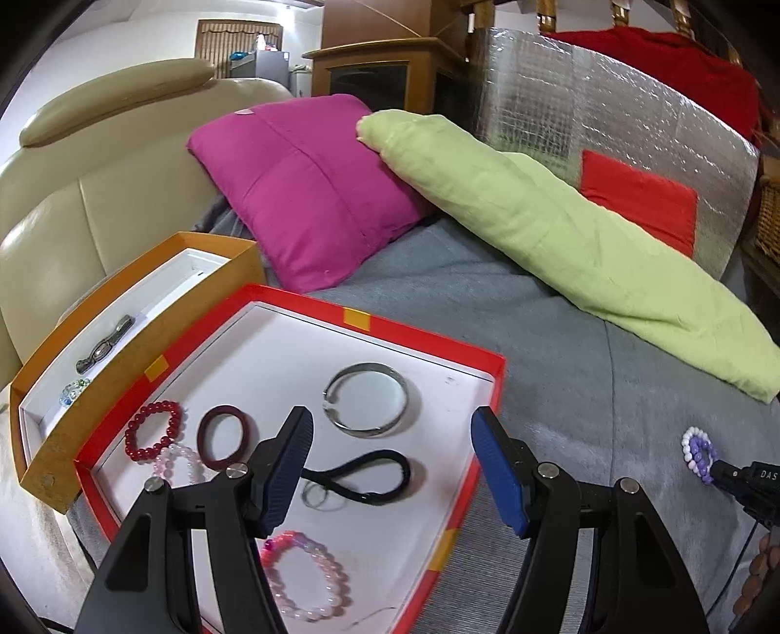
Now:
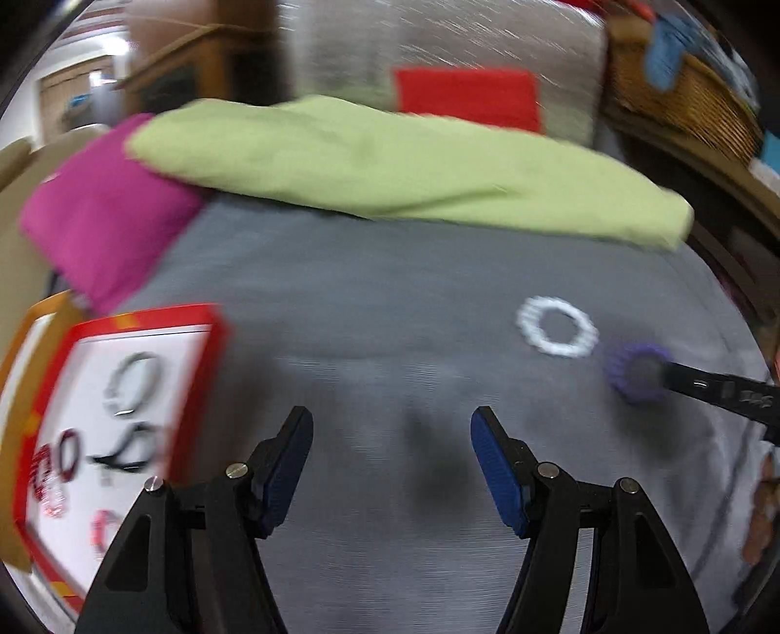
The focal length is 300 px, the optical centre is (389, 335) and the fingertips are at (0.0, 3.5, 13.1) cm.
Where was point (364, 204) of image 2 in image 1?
[588, 298]
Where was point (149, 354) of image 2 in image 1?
[392, 371]
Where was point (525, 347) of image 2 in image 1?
[682, 463]
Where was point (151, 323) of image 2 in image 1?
[395, 336]
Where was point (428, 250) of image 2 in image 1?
[629, 361]
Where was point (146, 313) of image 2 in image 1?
[390, 324]
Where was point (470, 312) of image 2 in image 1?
[657, 426]
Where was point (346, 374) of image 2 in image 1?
[578, 453]
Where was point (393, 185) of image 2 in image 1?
[613, 291]
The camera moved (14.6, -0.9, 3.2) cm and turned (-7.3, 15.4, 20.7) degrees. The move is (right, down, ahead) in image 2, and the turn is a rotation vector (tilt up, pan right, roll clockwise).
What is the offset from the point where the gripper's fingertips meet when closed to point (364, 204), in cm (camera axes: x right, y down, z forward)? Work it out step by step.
Same point in image 1: (588, 298)
Lens distortion: too large to triangulate
Depth by eye ≈ 32.1 cm
Right of the camera ≈ -2.9 cm
Down from the camera ≈ -15.0 cm
From the fingertips = (right, down, depth) - fingertips = (-2.9, -15.0, 32.1) - (0.0, 3.5, 13.1) = (-2.9, -18.5, 19.0) cm
Between the fingers? no
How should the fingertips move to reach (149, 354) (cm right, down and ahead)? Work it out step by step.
Same point in image 1: (392, 371)
Lens distortion: too large to triangulate
Depth by eye ≈ 19.6 cm
Right of the camera ≈ -20.6 cm
Down from the camera ≈ 1.6 cm
From the fingertips = (right, down, depth) - fingertips = (-20.6, 1.6, 19.6) - (0.0, 3.5, 13.1) = (-20.6, -1.9, 6.5) cm
Between the fingers? no
